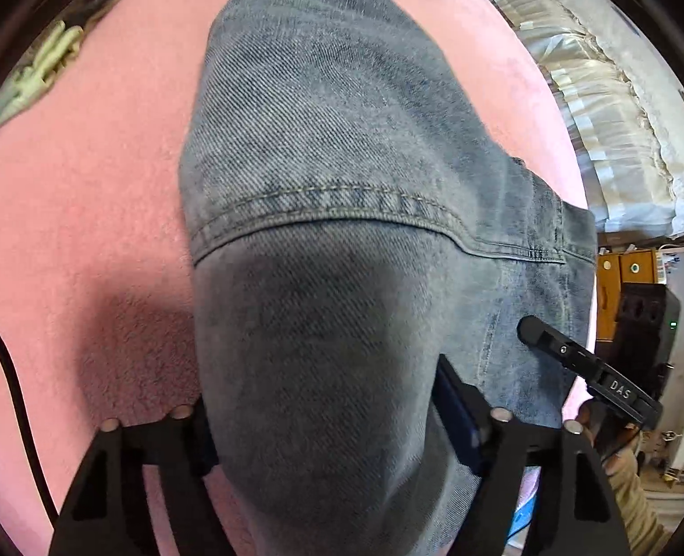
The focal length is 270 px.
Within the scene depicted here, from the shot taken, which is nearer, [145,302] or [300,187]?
[300,187]

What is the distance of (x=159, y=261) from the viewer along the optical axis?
0.085 m

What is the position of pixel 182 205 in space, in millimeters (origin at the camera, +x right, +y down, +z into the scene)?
(-60, -28, 88)

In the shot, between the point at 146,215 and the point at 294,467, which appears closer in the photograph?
the point at 294,467

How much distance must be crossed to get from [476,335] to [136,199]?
0.578ft

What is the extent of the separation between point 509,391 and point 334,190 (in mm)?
167

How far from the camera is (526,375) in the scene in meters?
0.151

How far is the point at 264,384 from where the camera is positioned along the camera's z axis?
0.205 ft

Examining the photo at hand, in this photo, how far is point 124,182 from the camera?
7.7cm

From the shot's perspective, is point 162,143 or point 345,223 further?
point 162,143

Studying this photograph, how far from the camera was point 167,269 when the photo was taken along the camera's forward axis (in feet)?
0.285

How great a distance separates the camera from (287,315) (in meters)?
0.064

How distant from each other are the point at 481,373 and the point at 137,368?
0.173 m

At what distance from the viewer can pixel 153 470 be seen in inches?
2.92

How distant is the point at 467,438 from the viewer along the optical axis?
0.070 m

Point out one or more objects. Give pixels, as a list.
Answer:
- greenish cloth (37,74)
- large blue denim garment (322,163)
- pink blanket (95,185)
- pale ruffled bedcover (607,96)

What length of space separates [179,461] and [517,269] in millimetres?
198

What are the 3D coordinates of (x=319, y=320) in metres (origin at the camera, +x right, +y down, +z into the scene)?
(-0.005, 0.010, 0.064)
